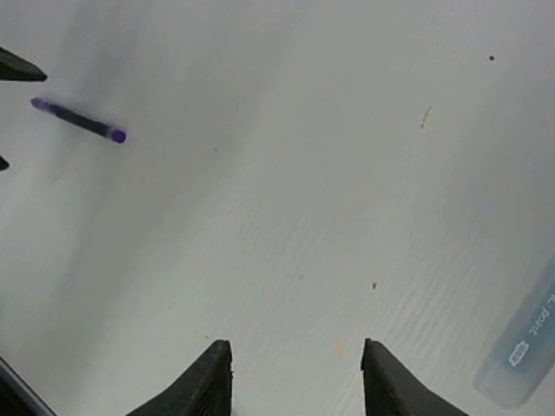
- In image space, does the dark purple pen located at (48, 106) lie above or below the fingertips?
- In the image, the dark purple pen located at (48, 106) is above the fingertips.
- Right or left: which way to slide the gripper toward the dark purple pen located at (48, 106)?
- Pretty sure it's left.
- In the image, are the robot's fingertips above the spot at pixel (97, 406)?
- Yep.
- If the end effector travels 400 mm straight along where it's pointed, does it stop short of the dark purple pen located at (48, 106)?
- Nope
